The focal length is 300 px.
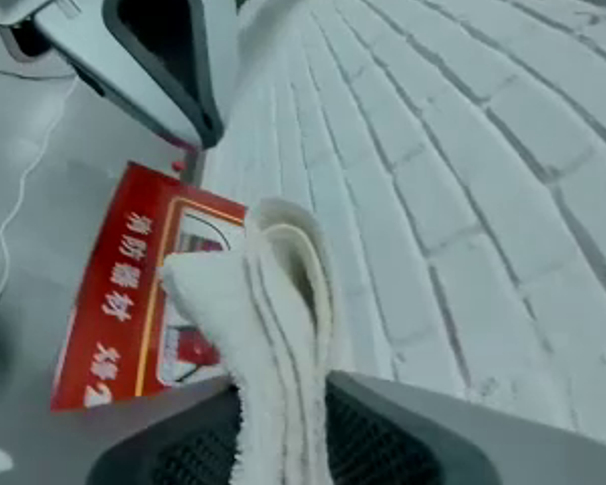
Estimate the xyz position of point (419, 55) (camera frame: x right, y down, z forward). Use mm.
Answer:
(171, -272, 384)

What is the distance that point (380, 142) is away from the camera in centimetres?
39.0

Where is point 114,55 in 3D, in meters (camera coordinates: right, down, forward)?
(-0.088, -0.085, 0.113)

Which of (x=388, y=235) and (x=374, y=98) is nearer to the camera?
(x=388, y=235)

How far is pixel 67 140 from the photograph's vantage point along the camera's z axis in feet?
2.712

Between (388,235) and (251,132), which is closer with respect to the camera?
(388,235)

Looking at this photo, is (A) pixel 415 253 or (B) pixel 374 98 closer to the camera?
(A) pixel 415 253

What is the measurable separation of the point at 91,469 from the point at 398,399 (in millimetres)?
78

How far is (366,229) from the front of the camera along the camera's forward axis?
0.358 metres

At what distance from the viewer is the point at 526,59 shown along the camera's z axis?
249 millimetres

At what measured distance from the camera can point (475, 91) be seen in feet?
0.959

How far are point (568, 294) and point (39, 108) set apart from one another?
134.4 centimetres

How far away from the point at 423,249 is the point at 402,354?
10.3cm

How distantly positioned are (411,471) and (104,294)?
18.6cm

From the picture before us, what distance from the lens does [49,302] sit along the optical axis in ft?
1.969

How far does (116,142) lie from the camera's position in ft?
3.146

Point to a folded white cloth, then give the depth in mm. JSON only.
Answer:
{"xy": [271, 306], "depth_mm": 110}

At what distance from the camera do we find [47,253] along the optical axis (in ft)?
2.118
